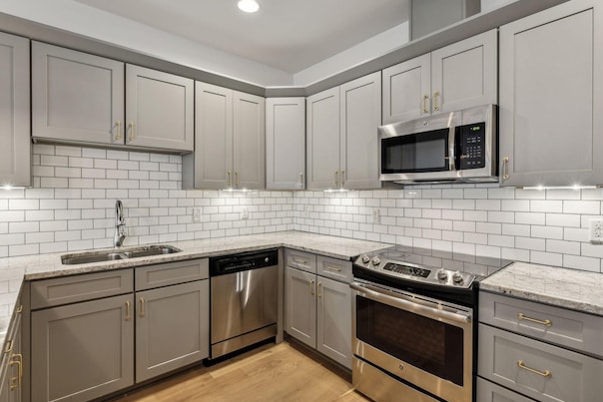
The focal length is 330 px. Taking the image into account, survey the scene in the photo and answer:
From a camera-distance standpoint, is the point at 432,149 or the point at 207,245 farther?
the point at 207,245

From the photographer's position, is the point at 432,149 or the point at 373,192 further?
the point at 373,192

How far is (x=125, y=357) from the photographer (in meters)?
2.17

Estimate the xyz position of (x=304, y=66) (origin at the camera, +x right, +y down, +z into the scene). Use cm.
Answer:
(4, -150, 363)

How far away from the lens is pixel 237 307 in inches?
105

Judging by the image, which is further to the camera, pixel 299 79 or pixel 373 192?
pixel 299 79

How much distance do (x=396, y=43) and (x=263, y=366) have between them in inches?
113

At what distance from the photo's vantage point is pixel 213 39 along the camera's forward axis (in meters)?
3.00

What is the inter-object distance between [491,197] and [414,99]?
0.85 metres

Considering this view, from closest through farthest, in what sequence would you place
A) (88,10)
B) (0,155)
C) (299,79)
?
(0,155), (88,10), (299,79)

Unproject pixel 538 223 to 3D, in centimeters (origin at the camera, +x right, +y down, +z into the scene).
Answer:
(145, 14, 200)

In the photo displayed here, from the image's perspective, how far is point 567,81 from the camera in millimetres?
1623

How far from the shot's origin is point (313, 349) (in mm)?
2696

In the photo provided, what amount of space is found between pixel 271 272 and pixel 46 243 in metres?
1.67

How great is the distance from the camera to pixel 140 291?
2210mm

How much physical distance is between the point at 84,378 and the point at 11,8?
2465 mm

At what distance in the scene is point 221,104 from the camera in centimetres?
290

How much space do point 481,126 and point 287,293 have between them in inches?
78.4

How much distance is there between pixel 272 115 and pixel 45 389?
8.48 feet

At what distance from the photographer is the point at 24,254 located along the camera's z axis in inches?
90.6

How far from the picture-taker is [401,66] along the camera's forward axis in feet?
7.65

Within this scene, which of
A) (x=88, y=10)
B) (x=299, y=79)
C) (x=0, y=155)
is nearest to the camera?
(x=0, y=155)

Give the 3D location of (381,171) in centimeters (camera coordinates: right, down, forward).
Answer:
(60, -22, 244)
